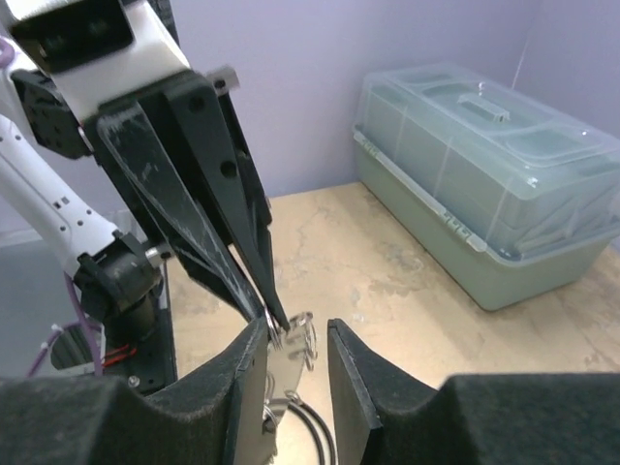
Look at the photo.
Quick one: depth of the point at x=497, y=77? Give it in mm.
About 859 millimeters from the camera.

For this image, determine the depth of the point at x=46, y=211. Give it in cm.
It's about 44 centimeters away.

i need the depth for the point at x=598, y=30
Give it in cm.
Depth: 70 centimeters.

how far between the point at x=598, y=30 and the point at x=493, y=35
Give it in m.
Straight line: 0.17 meters.

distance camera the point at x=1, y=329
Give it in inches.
I'd say 22 inches.

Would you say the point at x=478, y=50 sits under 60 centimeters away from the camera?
no

